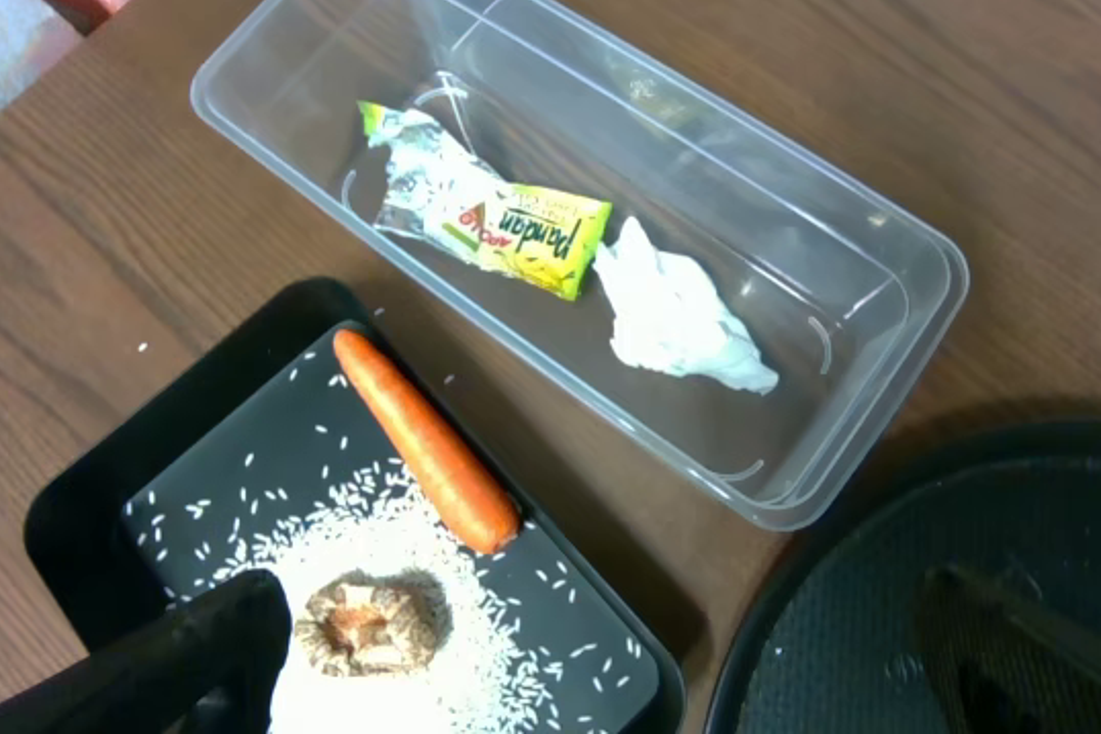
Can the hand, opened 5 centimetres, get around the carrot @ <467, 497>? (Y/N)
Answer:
Y
